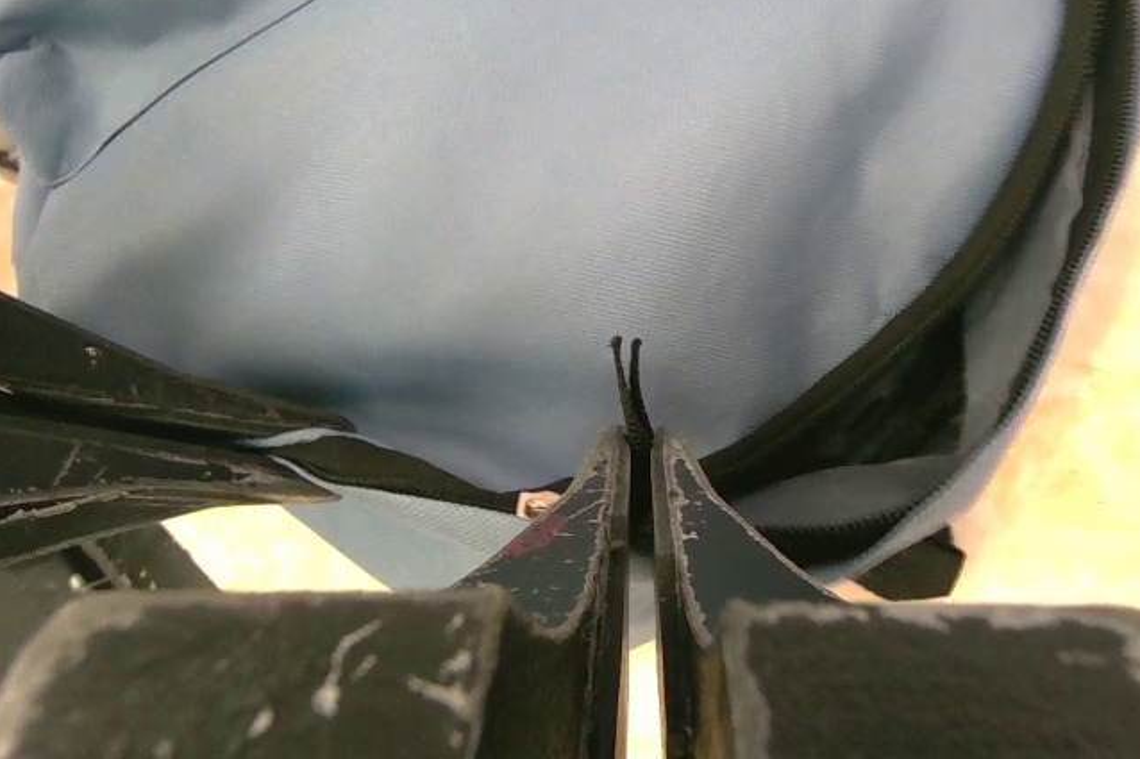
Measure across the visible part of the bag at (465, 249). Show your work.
Physical span ≈ 28.8 cm
Endpoints: (15, 249), (1092, 249)
Span in pixels = 1092 − 15 = 1077 px
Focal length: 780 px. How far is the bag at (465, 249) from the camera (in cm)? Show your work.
Distance = focal length × physical span / span in pixels = 780 × 28.8 / 1077 = 20.9 cm
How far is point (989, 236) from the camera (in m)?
0.18
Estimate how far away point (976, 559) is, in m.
0.23
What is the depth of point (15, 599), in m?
0.32
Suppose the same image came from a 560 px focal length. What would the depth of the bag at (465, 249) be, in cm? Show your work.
Distance = focal length × physical span / span in pixels = 560 × 28.8 / 1077 = 15.0 cm
